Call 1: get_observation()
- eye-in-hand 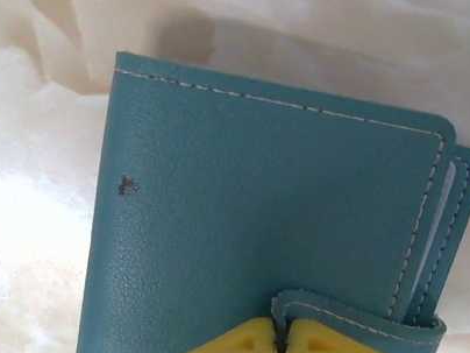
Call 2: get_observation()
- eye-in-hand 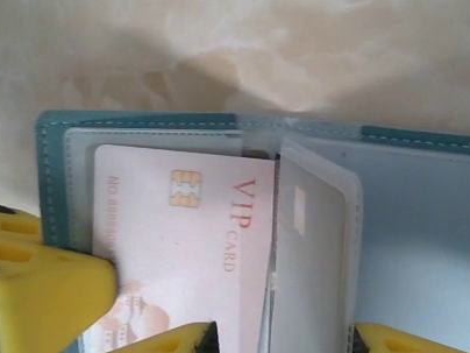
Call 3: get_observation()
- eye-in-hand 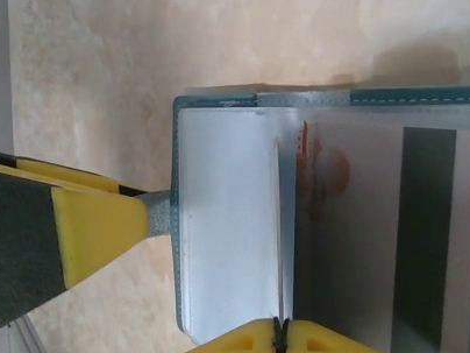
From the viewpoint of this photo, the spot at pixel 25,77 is 467 mm away.
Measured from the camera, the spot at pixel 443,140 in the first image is 85 mm away.
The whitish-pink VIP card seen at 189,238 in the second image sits 140 mm from the camera.
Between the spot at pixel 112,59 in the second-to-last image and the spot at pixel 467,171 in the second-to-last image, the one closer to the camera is the spot at pixel 467,171 in the second-to-last image.
